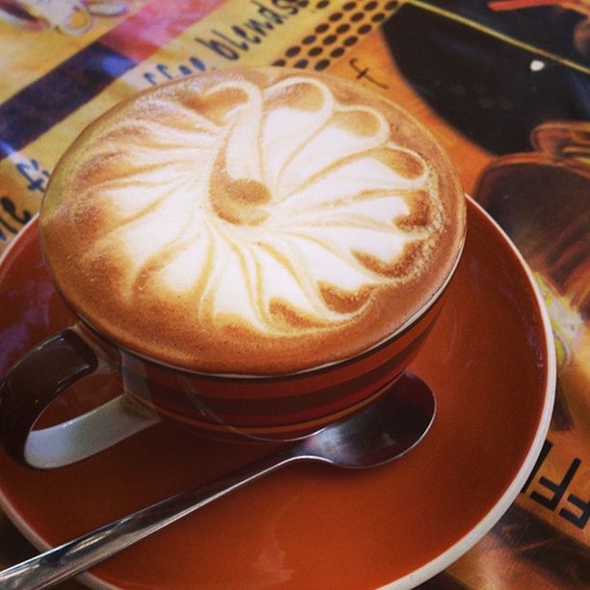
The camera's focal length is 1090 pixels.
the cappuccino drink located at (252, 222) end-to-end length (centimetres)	10.8
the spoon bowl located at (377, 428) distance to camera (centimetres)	30.1
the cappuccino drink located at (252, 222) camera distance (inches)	11.0
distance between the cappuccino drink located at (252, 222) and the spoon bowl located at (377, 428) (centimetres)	6.8
